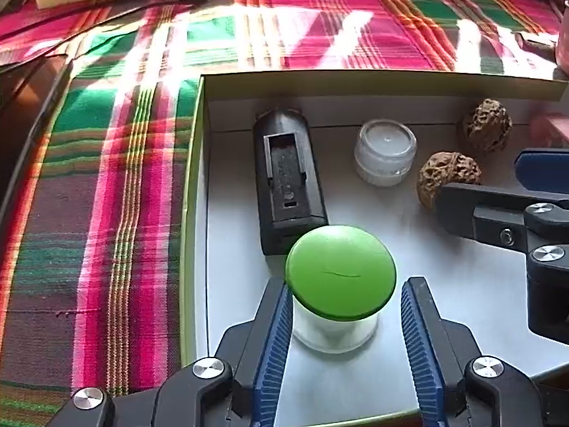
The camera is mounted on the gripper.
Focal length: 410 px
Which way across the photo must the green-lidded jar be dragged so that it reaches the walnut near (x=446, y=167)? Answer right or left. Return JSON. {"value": "right"}
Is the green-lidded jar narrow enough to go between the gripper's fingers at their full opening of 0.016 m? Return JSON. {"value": false}
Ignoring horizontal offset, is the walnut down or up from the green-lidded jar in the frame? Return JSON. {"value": "up"}
